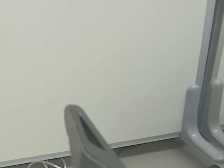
1. The spot at [54, 147]: less than 1.8 meters from camera? True or false?
True.
2. The spot at [46, 84]: less than 1 meter from camera? True or false?
True.
3. The spot at [176, 77]: less than 0.4 meters from camera? True or false?
False.
4. The spot at [198, 98]: less than 2 meters from camera? True or false?
True.
